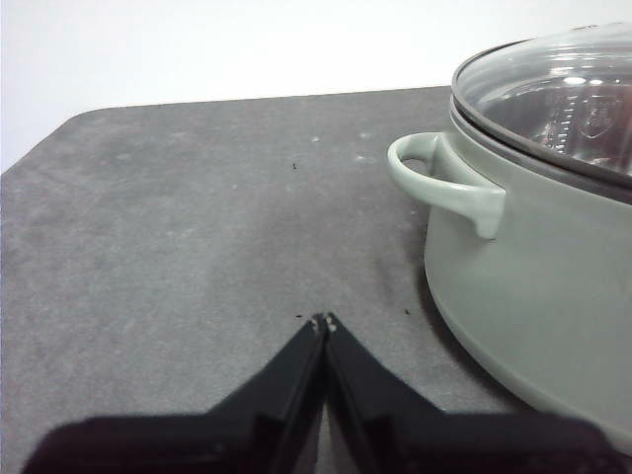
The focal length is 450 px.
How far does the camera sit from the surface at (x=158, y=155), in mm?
558 mm or so.

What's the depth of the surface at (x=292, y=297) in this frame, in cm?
32.5 cm.

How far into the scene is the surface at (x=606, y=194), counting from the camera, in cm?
Around 15.6 cm.

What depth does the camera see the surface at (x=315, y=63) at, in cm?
Somewhere near 73.2 cm.

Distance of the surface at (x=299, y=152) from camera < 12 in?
No.

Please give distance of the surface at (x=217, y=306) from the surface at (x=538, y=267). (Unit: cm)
Just about 21.6 cm.

